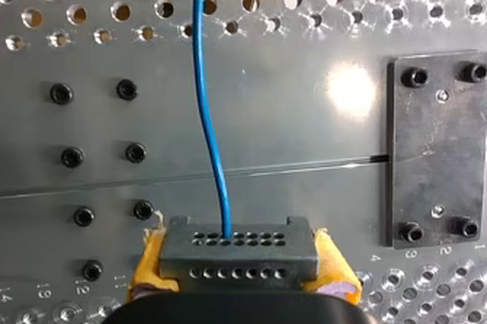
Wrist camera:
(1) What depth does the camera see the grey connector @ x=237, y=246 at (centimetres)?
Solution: 11.3 centimetres
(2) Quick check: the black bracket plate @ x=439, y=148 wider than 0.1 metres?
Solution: no
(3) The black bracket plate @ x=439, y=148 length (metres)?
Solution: 0.099 metres
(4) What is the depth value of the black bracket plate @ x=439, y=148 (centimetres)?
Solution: 22.6 centimetres
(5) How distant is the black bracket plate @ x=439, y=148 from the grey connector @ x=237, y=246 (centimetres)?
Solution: 15.8 centimetres
